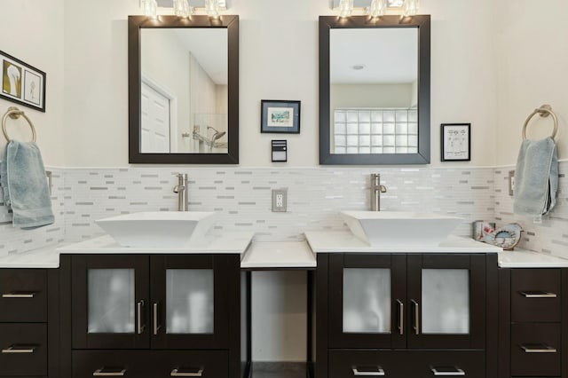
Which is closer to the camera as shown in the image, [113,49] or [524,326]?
[524,326]

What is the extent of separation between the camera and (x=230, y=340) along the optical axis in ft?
4.51

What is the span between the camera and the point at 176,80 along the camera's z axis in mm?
1892

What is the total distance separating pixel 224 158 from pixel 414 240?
3.75 feet

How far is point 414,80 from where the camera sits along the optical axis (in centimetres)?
190

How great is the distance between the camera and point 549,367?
1.39m

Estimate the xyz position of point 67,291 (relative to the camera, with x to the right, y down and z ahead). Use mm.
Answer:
(-945, 448, 1370)

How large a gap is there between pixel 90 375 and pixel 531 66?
262 cm

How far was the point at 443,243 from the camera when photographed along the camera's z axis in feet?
4.87

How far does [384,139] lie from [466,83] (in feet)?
2.01

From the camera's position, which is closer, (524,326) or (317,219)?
(524,326)

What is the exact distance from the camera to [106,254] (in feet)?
4.49

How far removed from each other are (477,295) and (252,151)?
137cm

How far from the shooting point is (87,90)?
1915 millimetres

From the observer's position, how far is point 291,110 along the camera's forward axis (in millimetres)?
1907

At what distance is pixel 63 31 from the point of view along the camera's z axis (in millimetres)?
1909

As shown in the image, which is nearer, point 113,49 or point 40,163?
point 40,163

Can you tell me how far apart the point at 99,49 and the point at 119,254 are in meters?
1.32

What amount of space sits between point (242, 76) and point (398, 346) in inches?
65.6

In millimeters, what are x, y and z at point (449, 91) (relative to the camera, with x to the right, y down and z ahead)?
(1017, -597, 1924)

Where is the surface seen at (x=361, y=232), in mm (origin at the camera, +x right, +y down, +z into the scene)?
(366, 207, 1478)
